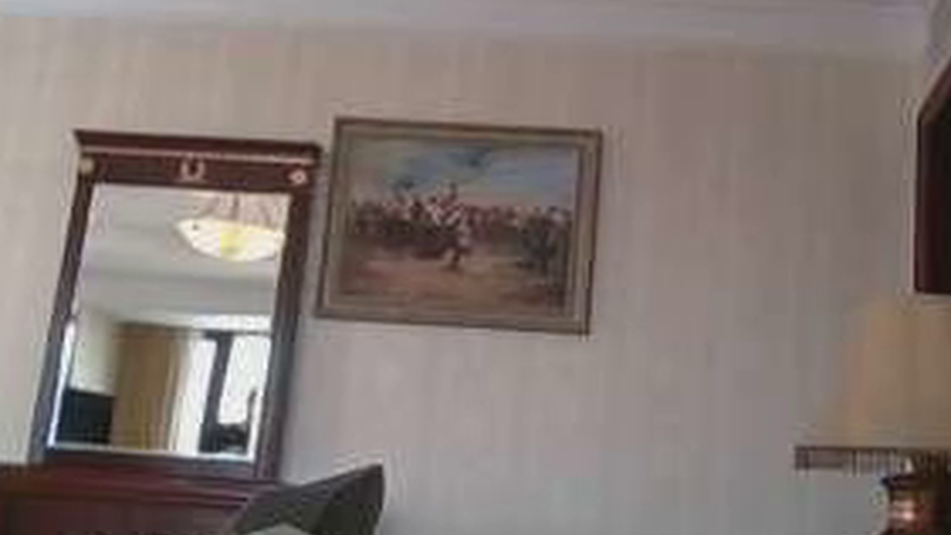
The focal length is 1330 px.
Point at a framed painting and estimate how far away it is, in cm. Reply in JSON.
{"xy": [461, 221], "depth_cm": 387.8}
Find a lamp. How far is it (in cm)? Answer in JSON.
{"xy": [918, 418], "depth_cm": 233.2}
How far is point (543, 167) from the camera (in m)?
3.913
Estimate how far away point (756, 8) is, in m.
4.017
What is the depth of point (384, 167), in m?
3.923
